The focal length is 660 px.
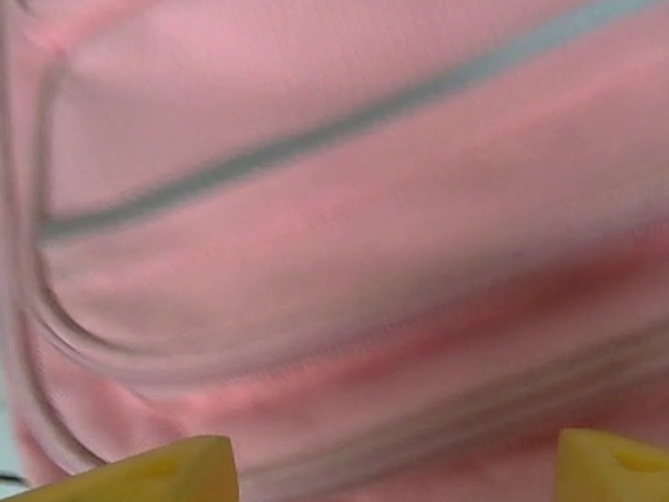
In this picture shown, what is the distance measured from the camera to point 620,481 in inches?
2.82

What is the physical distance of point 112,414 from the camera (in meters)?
0.181

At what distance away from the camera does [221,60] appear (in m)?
0.216

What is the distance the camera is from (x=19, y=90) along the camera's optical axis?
0.245 metres

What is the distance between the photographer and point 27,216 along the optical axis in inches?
8.64

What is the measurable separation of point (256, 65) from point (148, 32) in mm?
49

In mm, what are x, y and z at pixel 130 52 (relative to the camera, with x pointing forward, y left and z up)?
(230, 71, 69)

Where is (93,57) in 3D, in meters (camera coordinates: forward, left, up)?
(0.237, 0.086, 0.069)

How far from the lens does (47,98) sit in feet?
0.783

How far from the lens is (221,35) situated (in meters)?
0.220

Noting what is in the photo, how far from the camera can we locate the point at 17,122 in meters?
0.239

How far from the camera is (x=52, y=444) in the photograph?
0.172m

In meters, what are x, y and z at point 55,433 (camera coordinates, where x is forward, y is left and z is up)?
(0.173, 0.071, -0.046)
